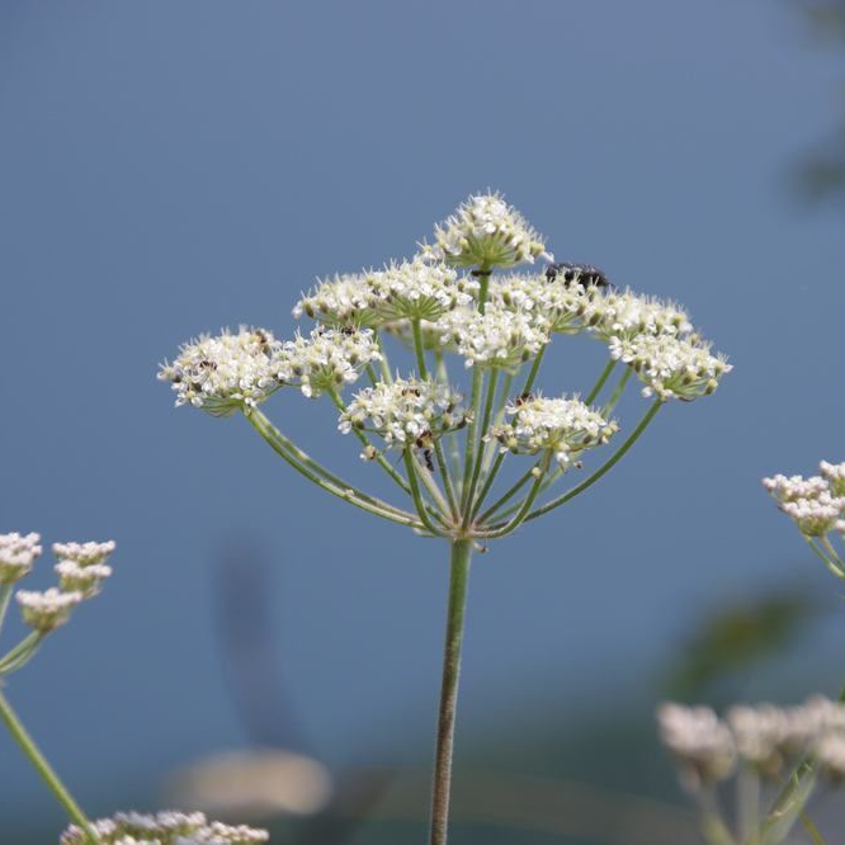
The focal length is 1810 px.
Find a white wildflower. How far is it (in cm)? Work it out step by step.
Location: (670, 364)
Endpoints: (610, 348), (720, 378)
Apparent span = √((720 - 610)² + (378 - 348)²) = 114 px
Physical span ≈ 1.7 cm
Depth = focal length · physical span / apparent span = 1810 · 1.7 / 114 = 27.0 cm
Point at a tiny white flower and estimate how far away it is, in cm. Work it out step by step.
Location: (485, 235)
Endpoints: (421, 245), (541, 236)
Apparent span = √((541 - 421)² + (245 - 236)²) = 120 px
Physical span ≈ 1.9 cm
Depth = focal length · physical span / apparent span = 1810 · 1.9 / 120 = 28.7 cm
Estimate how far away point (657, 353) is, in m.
0.271
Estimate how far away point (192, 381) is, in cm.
27.2
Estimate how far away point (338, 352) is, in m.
0.268
